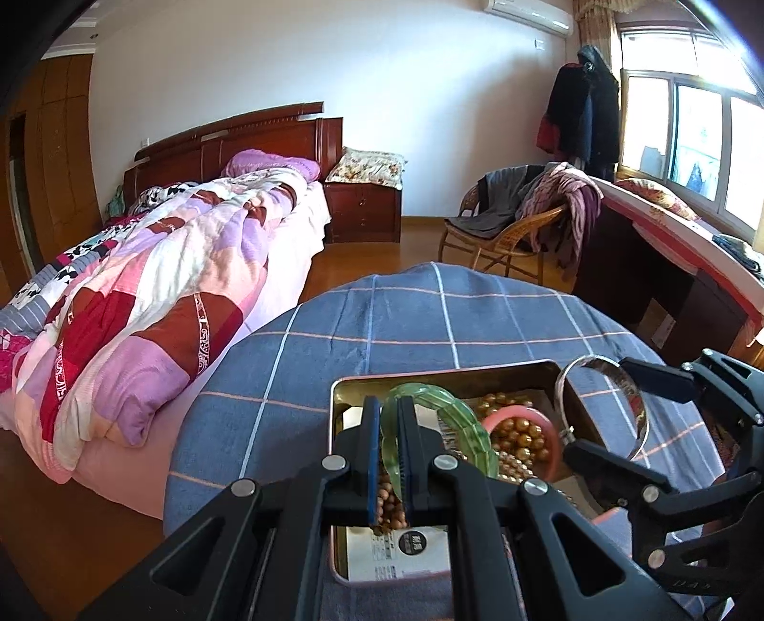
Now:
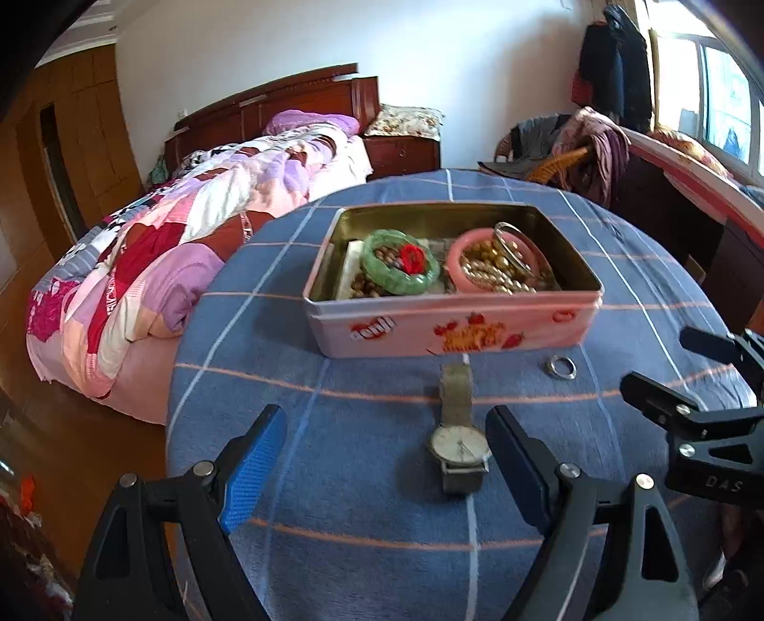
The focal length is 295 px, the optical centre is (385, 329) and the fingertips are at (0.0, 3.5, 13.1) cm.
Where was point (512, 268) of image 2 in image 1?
[533, 453]
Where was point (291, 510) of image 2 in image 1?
out of view
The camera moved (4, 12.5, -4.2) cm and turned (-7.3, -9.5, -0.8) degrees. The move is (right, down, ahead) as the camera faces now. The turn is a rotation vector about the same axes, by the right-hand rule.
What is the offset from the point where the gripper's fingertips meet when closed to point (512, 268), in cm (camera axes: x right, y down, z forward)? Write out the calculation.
Match in image 1: (533, 453)
Lens distortion: too large to triangulate
Depth ≈ 22.8 cm
Right of the camera ≈ 10.7 cm
Down from the camera ≈ -5.2 cm
Offset = (right, down, depth) − fingertips = (10.7, -5.2, 22.8) − (0.0, 3.5, 13.1) = (10.7, -8.7, 9.7) cm
Between the fingers? no
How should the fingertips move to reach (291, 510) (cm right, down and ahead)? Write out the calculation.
Match in image 1: out of view, so can't triangulate
Depth ≈ 11.3 cm
Right of the camera ≈ -4.4 cm
Down from the camera ≈ 8.4 cm
Offset = (right, down, depth) − fingertips = (-4.4, 8.4, 11.3) − (0.0, 3.5, 13.1) = (-4.4, 4.9, -1.8) cm
Between the fingers? no
